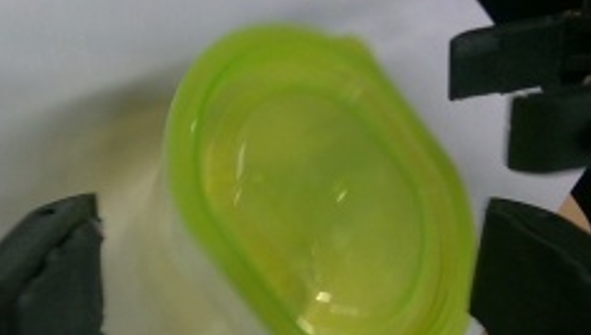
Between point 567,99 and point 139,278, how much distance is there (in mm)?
134

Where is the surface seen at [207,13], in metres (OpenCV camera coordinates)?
(-0.040, -0.067, 0.245)

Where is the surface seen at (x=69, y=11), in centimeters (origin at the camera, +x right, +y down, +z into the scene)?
(-8.4, -5.7, 19.8)

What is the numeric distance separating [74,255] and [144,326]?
3.51 inches

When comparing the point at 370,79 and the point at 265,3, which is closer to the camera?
the point at 370,79

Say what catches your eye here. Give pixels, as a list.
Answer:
- green container [323,202]

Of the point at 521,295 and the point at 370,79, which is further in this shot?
the point at 370,79

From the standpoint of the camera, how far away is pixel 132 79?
0.202 meters

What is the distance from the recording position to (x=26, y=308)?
0.065 metres

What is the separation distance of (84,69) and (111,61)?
0.040ft

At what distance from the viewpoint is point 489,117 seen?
0.365m

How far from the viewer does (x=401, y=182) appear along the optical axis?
17.1 cm

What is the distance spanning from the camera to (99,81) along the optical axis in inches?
7.58

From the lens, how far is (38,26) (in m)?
0.187

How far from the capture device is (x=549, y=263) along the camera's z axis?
0.083 m

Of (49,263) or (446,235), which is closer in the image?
(49,263)

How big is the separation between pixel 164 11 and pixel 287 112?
9.8 cm

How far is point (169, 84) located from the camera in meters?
0.212
